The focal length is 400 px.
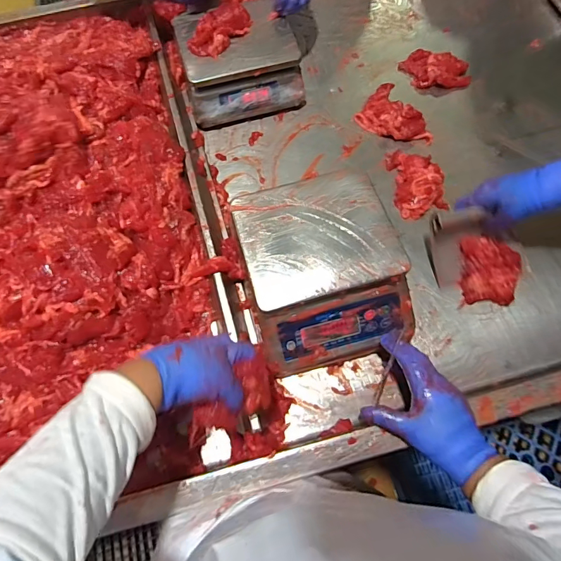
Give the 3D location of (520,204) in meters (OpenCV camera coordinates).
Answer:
(0.344, -0.116, 0.596)

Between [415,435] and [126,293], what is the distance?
1.433ft

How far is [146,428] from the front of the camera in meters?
0.396

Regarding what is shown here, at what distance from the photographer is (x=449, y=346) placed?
0.673 m

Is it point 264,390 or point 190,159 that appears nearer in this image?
point 264,390

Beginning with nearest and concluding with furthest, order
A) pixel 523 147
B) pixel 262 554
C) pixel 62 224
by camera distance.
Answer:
pixel 262 554, pixel 62 224, pixel 523 147

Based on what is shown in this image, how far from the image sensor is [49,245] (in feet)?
1.840

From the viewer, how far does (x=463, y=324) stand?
2.237 ft

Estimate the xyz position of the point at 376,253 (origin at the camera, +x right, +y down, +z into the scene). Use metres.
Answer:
(0.134, -0.044, 0.588)

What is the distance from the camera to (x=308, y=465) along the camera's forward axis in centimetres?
58.8

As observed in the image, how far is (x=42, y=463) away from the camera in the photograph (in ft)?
1.108

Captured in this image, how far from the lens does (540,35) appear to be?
84.0cm

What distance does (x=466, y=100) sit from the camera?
811 mm

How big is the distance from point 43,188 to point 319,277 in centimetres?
44.7

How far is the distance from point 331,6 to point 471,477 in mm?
942

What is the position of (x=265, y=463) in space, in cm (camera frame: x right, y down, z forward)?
(-2.4, 23.4, 58.5)

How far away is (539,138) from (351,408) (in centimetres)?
62.5

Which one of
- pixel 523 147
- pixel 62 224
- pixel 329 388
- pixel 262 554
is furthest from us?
pixel 523 147

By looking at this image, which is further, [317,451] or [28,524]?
[317,451]

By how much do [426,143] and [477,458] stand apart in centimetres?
54.1

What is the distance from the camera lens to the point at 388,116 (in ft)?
2.535

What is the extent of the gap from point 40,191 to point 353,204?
485 mm
